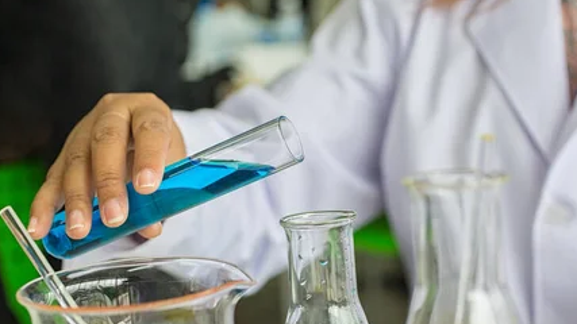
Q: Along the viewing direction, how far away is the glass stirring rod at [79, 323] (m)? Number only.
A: 0.614
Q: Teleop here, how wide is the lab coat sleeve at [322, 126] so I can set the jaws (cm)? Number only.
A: 14.4
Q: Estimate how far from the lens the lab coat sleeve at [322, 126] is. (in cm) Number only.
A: 103.8
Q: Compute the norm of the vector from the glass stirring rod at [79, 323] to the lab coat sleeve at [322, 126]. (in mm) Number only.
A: 451
